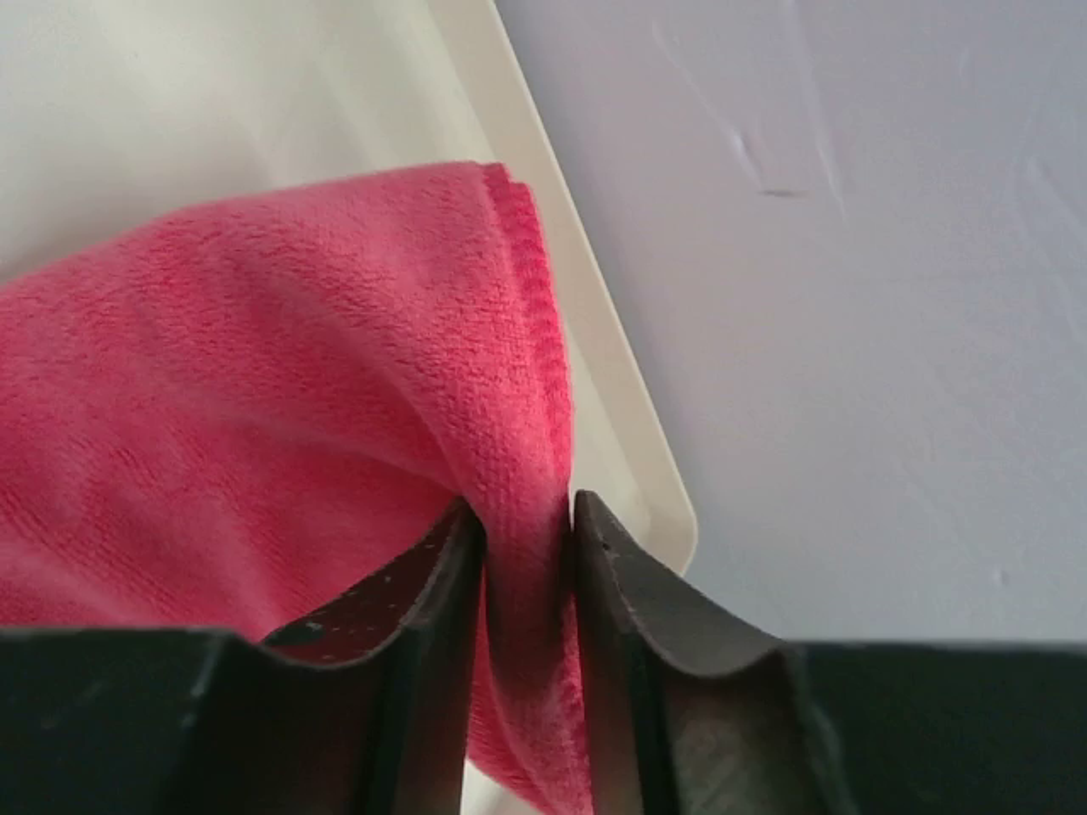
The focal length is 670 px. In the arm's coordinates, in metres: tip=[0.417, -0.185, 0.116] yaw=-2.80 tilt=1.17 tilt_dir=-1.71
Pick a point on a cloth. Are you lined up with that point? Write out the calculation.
Cloth: at (255, 389)
Spot straight below the gripper: (367, 494)
Gap right in the picture ≈ -0.049 m
Gap up in the picture ≈ 0.024 m
Picture right, in the arm's axes = (cos(yaw), sin(yaw)) = (cos(-2.80), sin(-2.80)) = (-0.942, -0.335)
Picture up, in the arm's axes = (-sin(yaw), cos(yaw)) = (0.335, -0.942)
Move = gap right × picture right + gap up × picture up = -0.049 × (-0.942, -0.335) + 0.024 × (0.335, -0.942) = (0.054, -0.006) m
New position = tip + move = (0.417, -0.185) + (0.054, -0.006) = (0.471, -0.191) m
Length of the move = √(0.054² + (-0.006)²) = 0.054 m
Lined up (within 0.02 m)? 0.054 ≥ 0.02, so no
